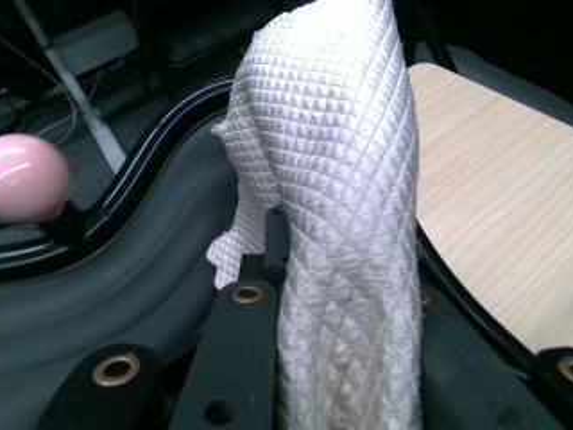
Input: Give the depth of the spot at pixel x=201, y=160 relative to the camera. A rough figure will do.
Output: From the viewpoint of this photo, the spot at pixel x=201, y=160 is 19 centimeters away.
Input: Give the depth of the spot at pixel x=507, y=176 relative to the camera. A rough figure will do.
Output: From the viewpoint of this photo, the spot at pixel x=507, y=176 is 42 centimeters away.
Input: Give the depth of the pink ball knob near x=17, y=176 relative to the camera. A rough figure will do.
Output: From the viewpoint of this photo, the pink ball knob near x=17, y=176 is 13 centimeters away.
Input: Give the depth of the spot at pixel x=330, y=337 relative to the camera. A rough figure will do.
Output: From the viewpoint of this photo, the spot at pixel x=330, y=337 is 7 centimeters away.
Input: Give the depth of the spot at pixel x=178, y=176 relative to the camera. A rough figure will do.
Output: From the viewpoint of this photo, the spot at pixel x=178, y=176 is 18 centimeters away.
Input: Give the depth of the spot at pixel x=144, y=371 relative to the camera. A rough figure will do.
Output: From the viewpoint of this photo, the spot at pixel x=144, y=371 is 6 centimeters away.
